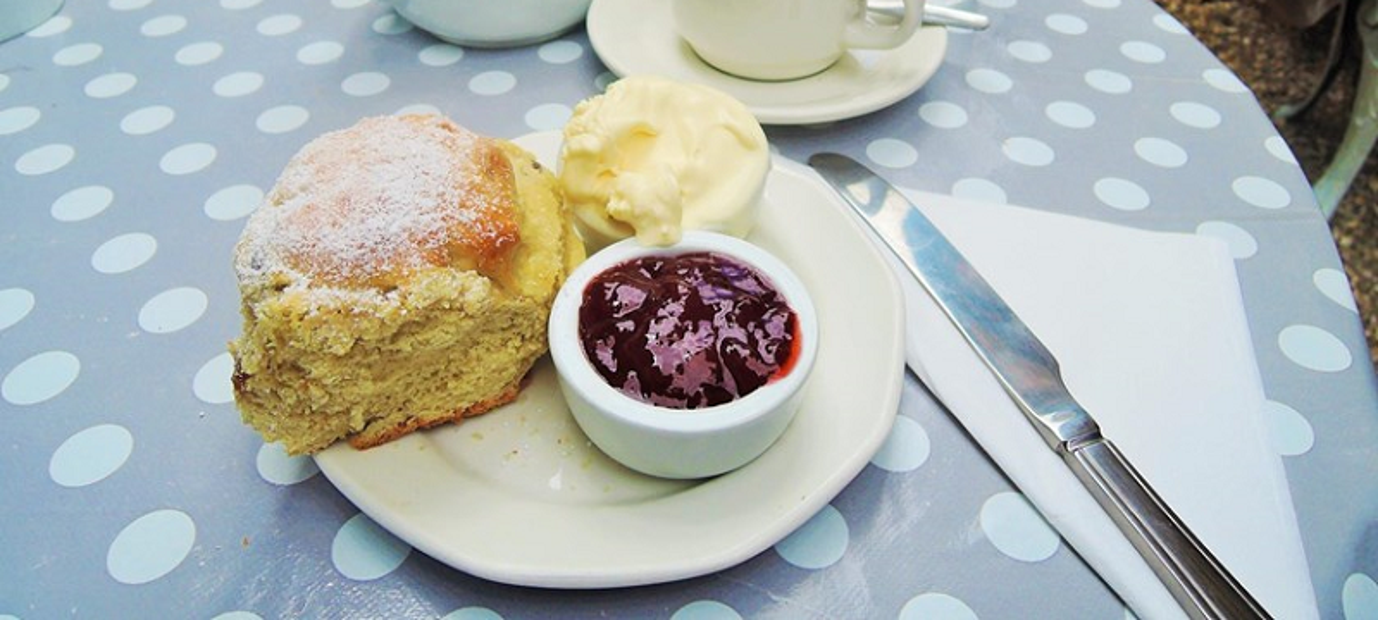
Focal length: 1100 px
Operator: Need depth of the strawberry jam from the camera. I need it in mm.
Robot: 302 millimetres
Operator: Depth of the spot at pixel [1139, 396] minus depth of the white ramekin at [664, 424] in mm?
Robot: 47 millimetres
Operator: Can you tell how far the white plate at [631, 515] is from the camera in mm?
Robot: 289 millimetres
